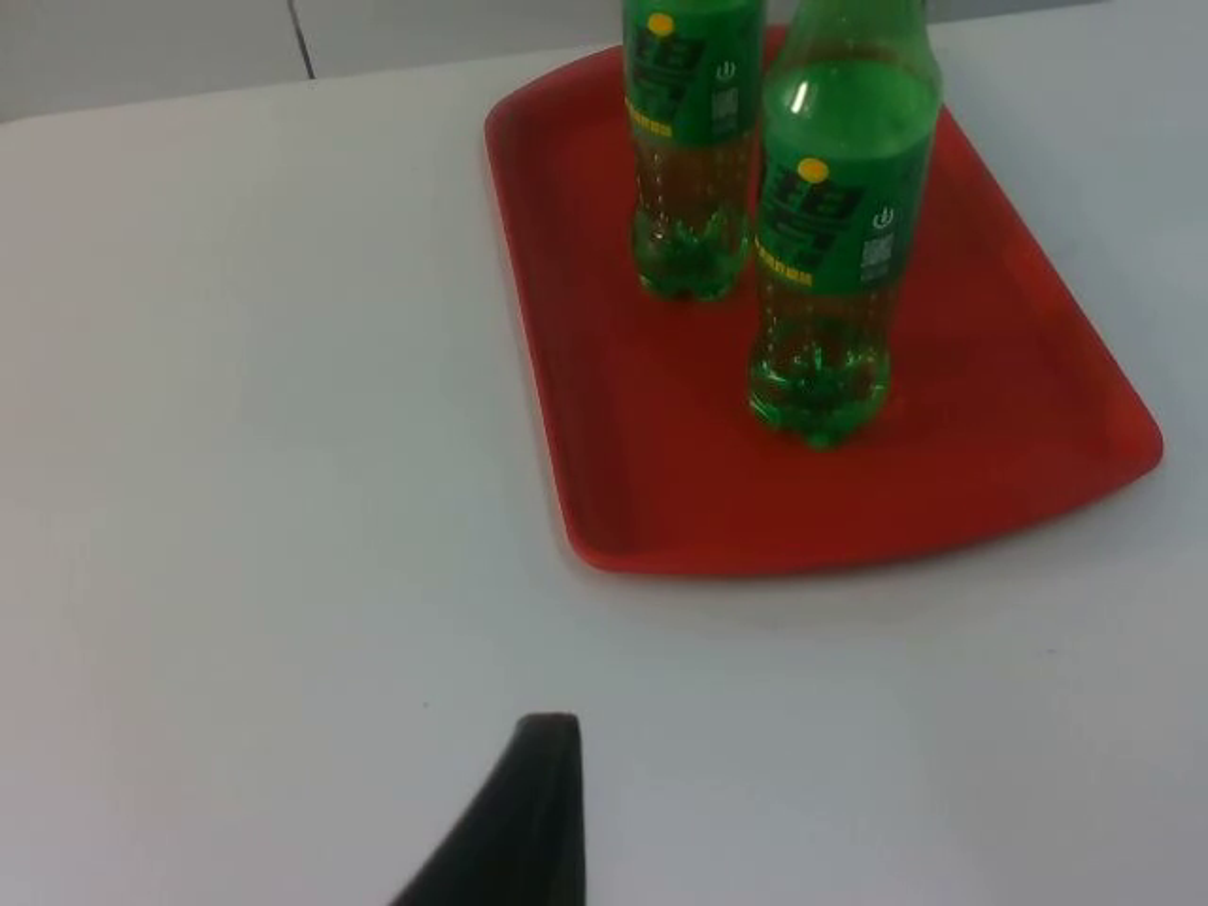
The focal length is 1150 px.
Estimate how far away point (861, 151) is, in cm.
39.0
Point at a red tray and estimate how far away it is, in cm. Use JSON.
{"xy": [1012, 423], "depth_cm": 51.6}
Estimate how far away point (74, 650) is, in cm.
46.4
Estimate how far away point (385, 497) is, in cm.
50.7
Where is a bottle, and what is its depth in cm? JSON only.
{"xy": [854, 93], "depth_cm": 38.3}
